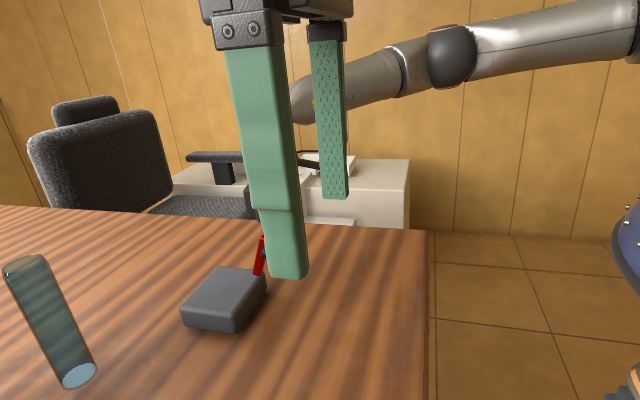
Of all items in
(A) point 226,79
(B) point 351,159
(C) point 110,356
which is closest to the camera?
(C) point 110,356

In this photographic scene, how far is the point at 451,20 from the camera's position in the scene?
175.9cm

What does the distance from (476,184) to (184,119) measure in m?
1.961

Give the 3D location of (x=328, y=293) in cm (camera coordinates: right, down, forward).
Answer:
(1.5, 16.4, 61.2)

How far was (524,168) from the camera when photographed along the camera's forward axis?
194.6 centimetres

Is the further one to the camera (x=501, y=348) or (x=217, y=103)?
(x=217, y=103)

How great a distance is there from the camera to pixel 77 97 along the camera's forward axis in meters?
2.618

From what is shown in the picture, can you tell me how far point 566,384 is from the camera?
47.91 inches

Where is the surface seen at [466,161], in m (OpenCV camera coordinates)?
(0.847, -0.223, 2.018)

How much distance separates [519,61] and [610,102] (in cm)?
173.2

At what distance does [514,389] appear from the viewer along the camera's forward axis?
121.6 cm

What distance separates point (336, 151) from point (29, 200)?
151.09 inches

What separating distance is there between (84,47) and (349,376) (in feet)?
9.472

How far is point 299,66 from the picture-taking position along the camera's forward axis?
2.064m

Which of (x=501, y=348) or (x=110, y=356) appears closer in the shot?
(x=110, y=356)

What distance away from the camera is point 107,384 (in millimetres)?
476

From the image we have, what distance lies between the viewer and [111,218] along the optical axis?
3.269ft

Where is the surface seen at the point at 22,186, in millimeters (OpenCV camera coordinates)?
(-2571, -117, 3018)

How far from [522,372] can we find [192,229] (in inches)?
49.58

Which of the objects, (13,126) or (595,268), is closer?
(595,268)

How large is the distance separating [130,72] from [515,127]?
2.461 metres

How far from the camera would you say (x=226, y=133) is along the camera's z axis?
7.829ft

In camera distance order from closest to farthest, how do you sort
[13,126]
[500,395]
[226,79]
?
1. [500,395]
2. [226,79]
3. [13,126]
